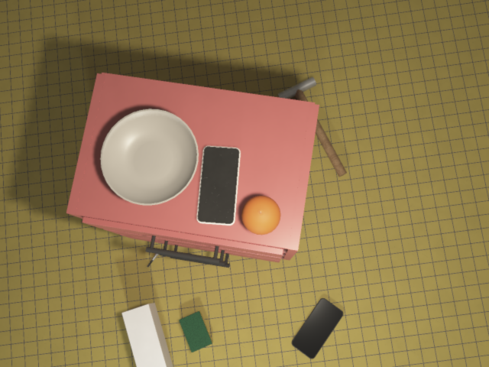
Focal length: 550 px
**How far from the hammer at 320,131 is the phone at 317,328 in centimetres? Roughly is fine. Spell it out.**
fifty-two centimetres

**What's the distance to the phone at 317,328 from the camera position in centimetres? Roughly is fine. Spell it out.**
one hundred forty-three centimetres

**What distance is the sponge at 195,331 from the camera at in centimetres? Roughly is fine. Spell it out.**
one hundred forty-three centimetres

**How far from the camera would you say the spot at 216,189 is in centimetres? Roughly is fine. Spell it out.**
one hundred six centimetres

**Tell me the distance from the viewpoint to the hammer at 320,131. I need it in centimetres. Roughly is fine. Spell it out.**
one hundred fifty-one centimetres

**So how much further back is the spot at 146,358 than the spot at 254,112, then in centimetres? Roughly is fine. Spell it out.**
twenty-seven centimetres

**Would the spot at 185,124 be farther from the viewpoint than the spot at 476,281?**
no

